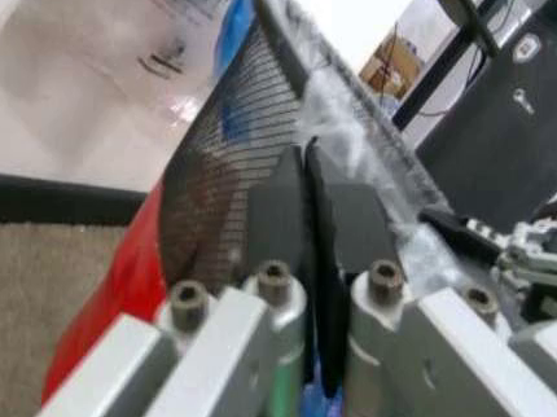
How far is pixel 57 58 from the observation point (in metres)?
0.37

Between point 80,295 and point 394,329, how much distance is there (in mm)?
482

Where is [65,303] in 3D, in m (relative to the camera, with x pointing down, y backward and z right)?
(0.080, -0.468, -0.239)

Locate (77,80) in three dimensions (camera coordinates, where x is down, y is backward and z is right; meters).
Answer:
(-0.094, -0.401, -0.198)

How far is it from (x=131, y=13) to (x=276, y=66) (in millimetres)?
223

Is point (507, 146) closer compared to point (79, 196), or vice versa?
point (79, 196)

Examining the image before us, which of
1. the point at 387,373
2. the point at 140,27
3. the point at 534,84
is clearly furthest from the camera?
the point at 534,84

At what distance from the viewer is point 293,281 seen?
0.09 metres

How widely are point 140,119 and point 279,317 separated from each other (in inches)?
17.79

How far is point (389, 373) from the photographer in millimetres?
87

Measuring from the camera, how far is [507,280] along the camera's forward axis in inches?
12.09

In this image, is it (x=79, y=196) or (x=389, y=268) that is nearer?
(x=389, y=268)

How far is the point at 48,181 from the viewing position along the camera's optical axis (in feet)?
1.54

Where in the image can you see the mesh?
(229, 144)

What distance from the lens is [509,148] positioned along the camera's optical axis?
745 millimetres

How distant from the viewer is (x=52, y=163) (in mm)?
458

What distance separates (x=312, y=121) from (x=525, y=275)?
0.21 meters

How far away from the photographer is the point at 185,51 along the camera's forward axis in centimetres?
38.9
